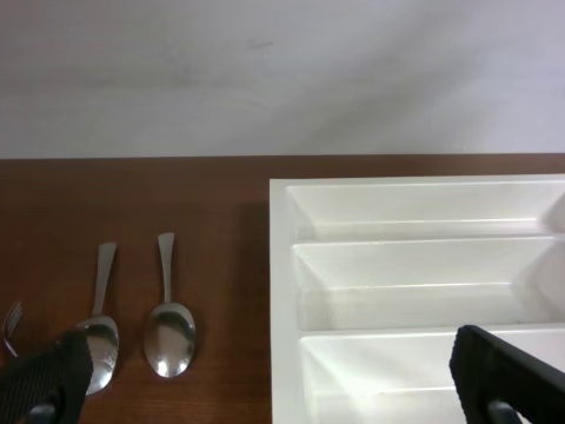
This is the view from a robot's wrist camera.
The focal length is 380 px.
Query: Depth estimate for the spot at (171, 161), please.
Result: 61.8 cm
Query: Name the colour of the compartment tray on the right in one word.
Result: White
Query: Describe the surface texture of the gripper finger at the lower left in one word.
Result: Ridged
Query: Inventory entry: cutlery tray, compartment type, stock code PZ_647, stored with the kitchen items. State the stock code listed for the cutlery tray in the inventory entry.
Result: PZ_647
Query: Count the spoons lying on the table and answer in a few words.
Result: Two spoons
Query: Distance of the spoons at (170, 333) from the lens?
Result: 29.5 cm
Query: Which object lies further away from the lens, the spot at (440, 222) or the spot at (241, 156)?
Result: the spot at (241, 156)
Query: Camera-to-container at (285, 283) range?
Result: 29.2 cm
